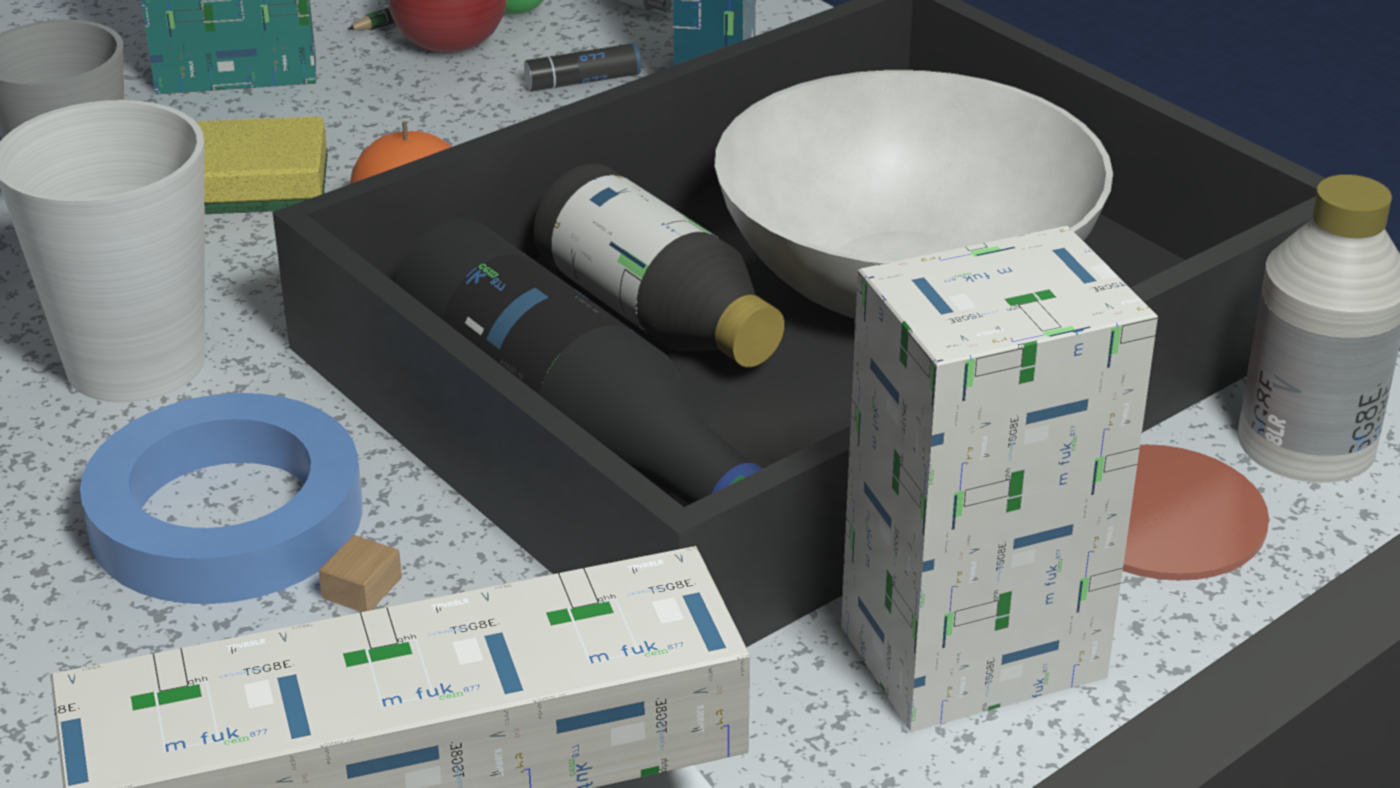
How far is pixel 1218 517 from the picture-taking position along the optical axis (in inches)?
38.12

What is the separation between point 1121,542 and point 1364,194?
20.5cm

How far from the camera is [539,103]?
128.2 cm

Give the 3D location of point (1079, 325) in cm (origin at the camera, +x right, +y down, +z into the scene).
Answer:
(13.1, -2.4, 78.7)

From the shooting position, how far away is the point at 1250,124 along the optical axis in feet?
8.276

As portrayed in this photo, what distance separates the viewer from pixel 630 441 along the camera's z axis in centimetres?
95.0

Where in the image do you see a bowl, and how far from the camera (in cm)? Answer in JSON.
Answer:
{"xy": [901, 173], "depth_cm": 116.9}

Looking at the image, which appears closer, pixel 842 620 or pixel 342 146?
pixel 842 620

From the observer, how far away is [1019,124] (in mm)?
1148

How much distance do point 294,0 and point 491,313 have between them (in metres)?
0.350

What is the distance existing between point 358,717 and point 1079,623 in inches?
13.99

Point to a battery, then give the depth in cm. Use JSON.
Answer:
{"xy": [582, 67], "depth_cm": 128.9}

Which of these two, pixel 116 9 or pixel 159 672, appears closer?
pixel 159 672

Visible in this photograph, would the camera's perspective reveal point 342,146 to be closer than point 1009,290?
No

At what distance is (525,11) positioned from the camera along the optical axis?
1.365 meters

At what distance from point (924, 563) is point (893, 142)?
0.400 metres

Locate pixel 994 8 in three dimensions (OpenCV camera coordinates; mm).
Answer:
(358, -469, 2763)

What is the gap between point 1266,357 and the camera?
979 millimetres

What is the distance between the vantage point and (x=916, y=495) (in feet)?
2.658
